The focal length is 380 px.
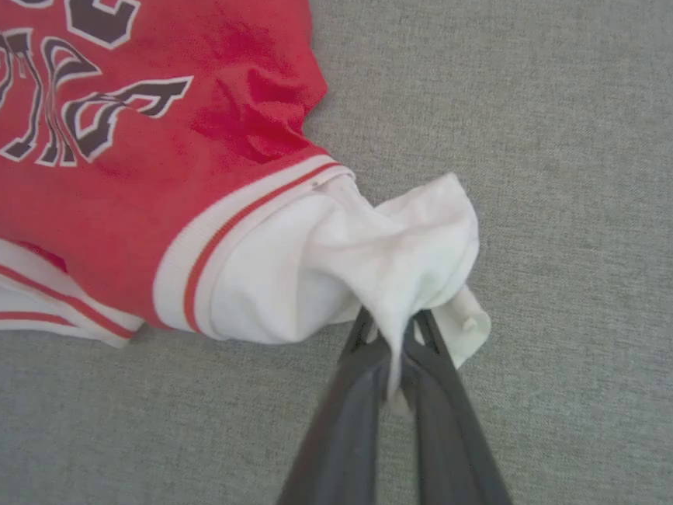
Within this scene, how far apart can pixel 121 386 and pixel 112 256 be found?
2.45 inches

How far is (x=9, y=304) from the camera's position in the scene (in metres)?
0.170

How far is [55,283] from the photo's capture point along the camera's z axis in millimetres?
162

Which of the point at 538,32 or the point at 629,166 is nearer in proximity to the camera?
the point at 629,166

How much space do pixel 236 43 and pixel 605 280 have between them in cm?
18.0

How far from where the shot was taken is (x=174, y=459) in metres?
0.153

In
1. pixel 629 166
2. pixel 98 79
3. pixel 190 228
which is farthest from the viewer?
pixel 98 79

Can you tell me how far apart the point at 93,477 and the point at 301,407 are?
0.090 meters

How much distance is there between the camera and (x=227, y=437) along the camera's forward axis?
0.493ft

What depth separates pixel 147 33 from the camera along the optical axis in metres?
0.181

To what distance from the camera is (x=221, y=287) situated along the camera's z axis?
0.114 meters

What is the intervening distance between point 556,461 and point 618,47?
0.176 m

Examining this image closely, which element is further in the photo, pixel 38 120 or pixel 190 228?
pixel 38 120

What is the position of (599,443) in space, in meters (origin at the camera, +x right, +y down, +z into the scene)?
(0.093, 0.068, 0.124)

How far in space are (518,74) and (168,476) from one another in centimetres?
21.9

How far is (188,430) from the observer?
0.504ft

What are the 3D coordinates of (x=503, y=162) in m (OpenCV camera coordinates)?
(0.069, -0.037, 0.151)

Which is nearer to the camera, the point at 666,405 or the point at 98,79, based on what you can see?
the point at 666,405

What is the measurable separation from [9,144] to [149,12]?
0.286 feet

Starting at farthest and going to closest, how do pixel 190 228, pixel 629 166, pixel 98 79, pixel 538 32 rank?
1. pixel 98 79
2. pixel 538 32
3. pixel 629 166
4. pixel 190 228

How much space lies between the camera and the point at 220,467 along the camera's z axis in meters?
0.149

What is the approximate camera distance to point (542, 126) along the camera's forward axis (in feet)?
0.499

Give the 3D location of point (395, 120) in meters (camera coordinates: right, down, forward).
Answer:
(0.026, -0.057, 0.164)
